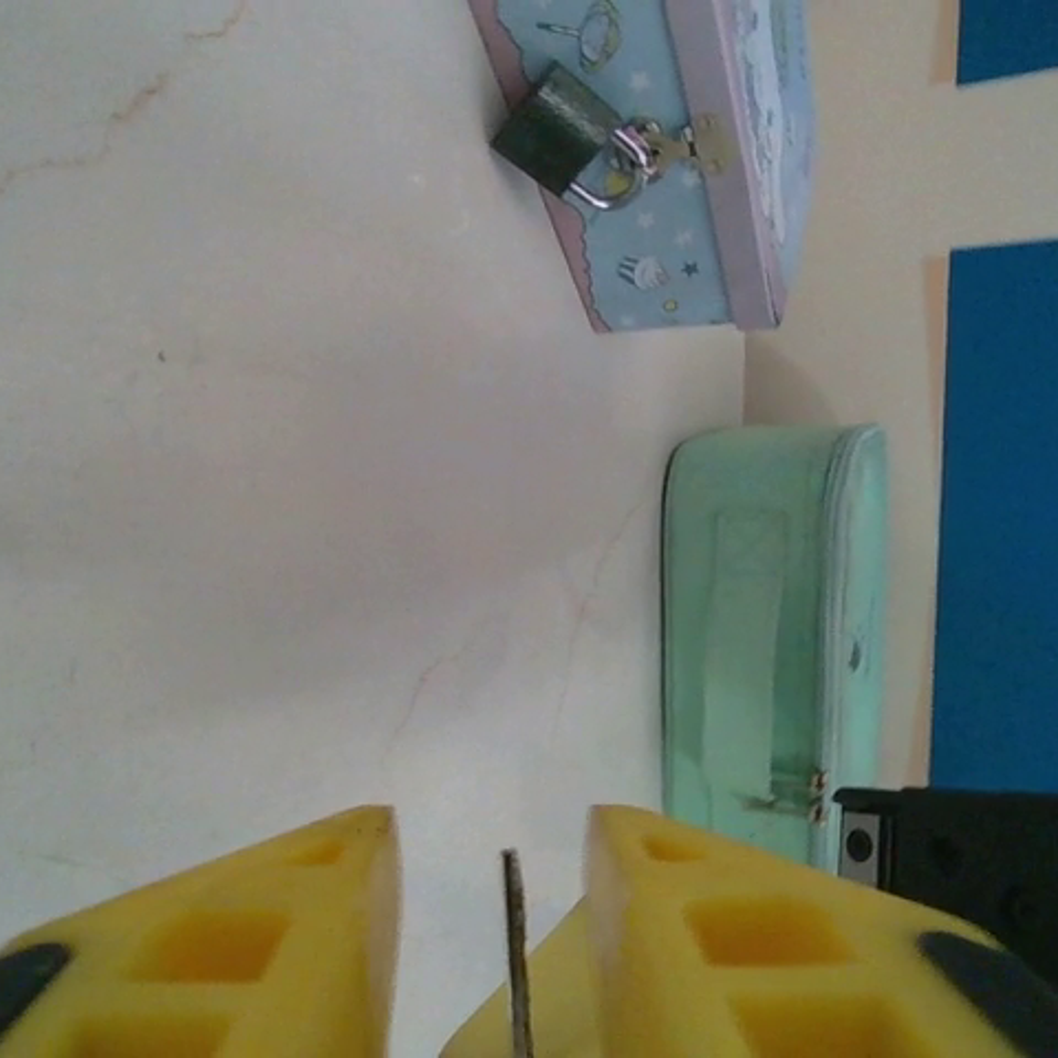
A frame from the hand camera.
Q1. To grasp the tiny padlock, what opening width is needed?
A: 1.6 centimetres
B: 3.1 centimetres
A1. B

Q2. Which sits closer to the camera, the mint-green zip case or the tiny padlock, in this frame?
A: the tiny padlock
B: the mint-green zip case
A2. A

Q3. Estimate the actual length of the tiny padlock.
A: 5.0 centimetres
B: 3.1 centimetres
A3. A

Q4. Depth to the pale blue cartoon tin, please.
A: 9.8 centimetres
B: 31.3 centimetres
C: 17.5 centimetres
A4. B

